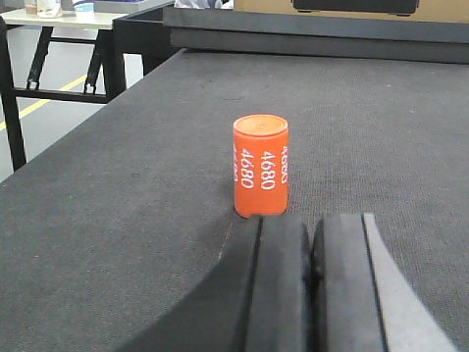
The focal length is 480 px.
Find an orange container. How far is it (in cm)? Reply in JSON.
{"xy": [260, 134], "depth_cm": 38.1}
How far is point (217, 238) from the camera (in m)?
0.382
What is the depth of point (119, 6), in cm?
148.2
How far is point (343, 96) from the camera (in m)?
0.723
